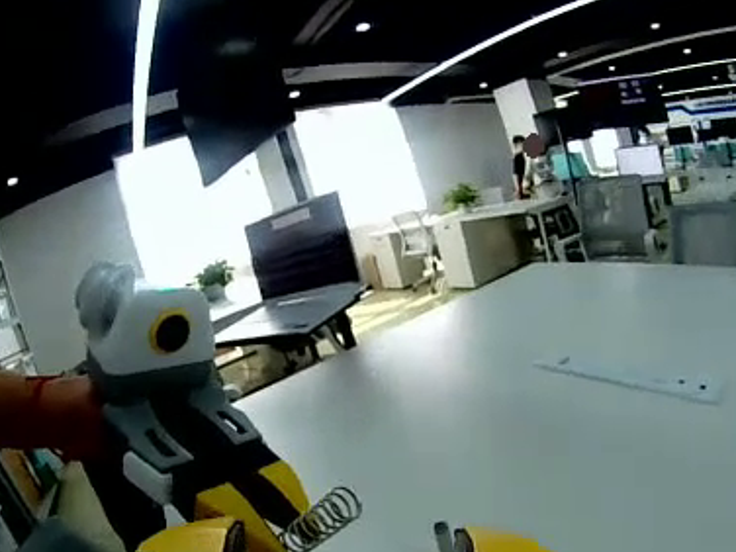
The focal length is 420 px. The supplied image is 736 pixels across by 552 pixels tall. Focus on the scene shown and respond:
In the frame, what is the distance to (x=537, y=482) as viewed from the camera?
1.145 feet

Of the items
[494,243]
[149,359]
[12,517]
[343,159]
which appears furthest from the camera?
[343,159]

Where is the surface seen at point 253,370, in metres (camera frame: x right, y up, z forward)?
(-0.964, -0.792, 3.341)

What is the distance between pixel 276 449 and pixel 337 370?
27.9 centimetres

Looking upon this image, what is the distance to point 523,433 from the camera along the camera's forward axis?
439mm

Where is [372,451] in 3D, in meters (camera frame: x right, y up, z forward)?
(0.008, -0.220, 0.491)

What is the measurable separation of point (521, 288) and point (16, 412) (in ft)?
3.455

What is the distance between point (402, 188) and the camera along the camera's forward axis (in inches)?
207.27

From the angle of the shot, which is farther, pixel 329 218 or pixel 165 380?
pixel 329 218

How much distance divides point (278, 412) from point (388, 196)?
15.306 ft

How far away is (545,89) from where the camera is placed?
5.266 meters

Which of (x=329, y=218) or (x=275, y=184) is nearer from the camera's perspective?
(x=329, y=218)

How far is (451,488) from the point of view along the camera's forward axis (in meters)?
0.381

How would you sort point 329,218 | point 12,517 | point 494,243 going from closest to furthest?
point 329,218, point 12,517, point 494,243

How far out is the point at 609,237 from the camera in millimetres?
2233

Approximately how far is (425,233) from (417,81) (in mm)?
2193

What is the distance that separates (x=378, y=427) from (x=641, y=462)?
352 mm

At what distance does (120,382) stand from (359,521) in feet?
0.942

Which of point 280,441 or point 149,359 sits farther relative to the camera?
point 280,441

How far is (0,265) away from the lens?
228.1 cm

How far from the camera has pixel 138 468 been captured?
0.165 m

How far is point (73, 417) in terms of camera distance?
206 millimetres

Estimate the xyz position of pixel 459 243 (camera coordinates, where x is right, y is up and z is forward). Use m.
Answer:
(0.898, 0.329, 4.039)
